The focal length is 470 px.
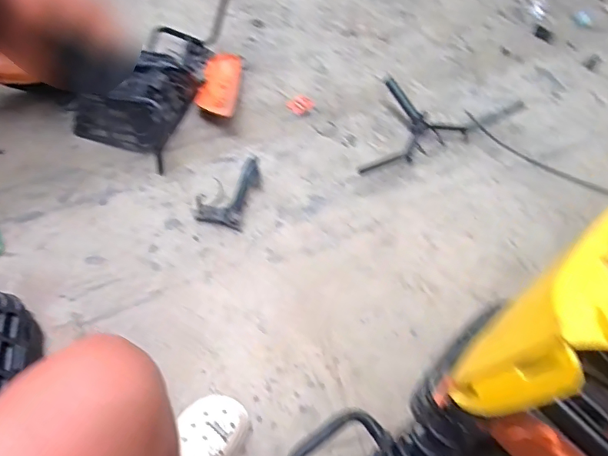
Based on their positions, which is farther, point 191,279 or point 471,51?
point 471,51

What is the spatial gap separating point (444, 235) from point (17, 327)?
3.037 ft

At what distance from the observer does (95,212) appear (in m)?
1.08

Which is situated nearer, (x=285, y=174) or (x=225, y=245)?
(x=225, y=245)

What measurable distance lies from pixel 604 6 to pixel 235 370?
213.6 centimetres

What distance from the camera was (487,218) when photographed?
1.27 meters

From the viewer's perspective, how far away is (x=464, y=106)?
1523 millimetres

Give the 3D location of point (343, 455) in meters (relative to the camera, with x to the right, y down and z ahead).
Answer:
(0.067, 0.395, 0.829)

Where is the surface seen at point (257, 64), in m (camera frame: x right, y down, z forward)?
(-0.156, -0.546, 1.583)

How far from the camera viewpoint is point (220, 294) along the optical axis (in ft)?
3.24

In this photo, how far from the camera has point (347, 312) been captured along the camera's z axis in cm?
101.7

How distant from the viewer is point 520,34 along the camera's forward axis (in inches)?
74.37

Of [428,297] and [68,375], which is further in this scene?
[428,297]

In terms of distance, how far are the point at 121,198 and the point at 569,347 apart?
3.422 ft

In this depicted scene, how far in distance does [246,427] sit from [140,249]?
45.2 centimetres

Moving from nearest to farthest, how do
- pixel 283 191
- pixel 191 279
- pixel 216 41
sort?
pixel 191 279, pixel 283 191, pixel 216 41

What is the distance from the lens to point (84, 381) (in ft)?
1.18

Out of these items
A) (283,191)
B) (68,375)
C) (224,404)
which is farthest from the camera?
(283,191)

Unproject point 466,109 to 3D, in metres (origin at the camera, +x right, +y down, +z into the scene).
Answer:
(0.496, -0.363, 1.515)

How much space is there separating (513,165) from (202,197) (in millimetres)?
863

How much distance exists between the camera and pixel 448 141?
1.42 meters

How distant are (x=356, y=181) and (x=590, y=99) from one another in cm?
94.2

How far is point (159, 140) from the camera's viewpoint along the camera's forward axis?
1177 mm
